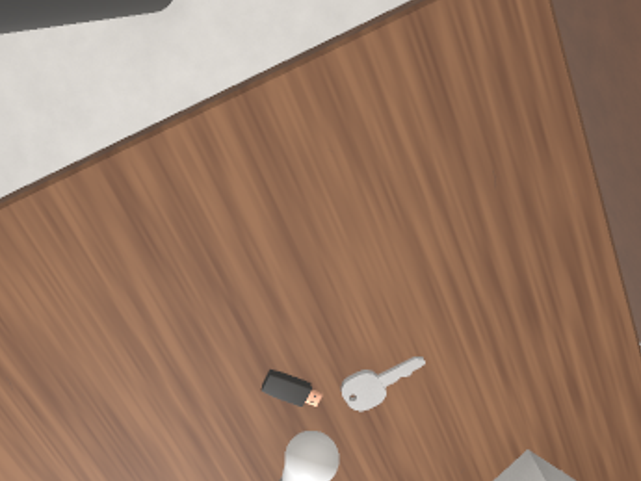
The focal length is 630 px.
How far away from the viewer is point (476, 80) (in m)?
0.269

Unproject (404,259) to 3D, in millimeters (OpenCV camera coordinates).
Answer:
(38, 9, 295)

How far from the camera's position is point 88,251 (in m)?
0.282

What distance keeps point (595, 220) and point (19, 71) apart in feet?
3.642

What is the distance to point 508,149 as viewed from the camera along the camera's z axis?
0.280 m

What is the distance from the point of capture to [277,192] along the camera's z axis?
0.915ft

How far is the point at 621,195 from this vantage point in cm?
117.8

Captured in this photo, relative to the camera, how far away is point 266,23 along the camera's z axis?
113.6cm

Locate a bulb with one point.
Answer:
[303,470]

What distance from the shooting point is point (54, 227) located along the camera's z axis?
0.277 metres

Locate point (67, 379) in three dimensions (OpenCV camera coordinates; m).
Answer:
(-0.126, 0.070, 0.305)

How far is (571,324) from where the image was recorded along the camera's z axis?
31.3 centimetres

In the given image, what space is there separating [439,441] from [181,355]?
0.468 ft

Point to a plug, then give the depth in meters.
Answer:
(290, 389), 0.308 meters

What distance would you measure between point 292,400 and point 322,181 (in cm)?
11.1

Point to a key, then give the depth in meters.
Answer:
(374,383), 0.314 meters
